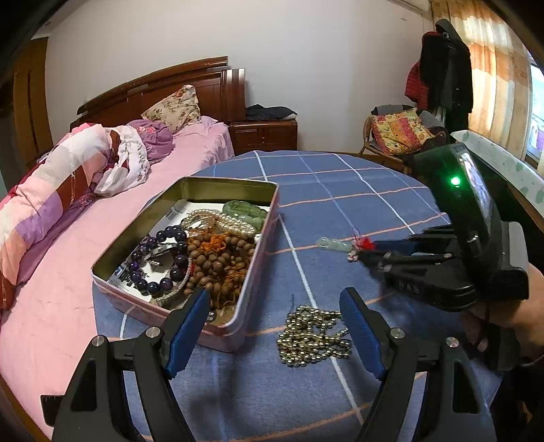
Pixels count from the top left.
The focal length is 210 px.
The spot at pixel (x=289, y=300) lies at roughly 19cm from the camera.
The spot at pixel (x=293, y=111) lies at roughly 172cm from the camera.
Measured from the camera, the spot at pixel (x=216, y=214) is 22cm away.
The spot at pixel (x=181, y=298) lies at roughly 17cm from the camera.
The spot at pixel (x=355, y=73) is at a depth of 146cm.
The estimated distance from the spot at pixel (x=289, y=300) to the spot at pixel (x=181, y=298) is 10cm.
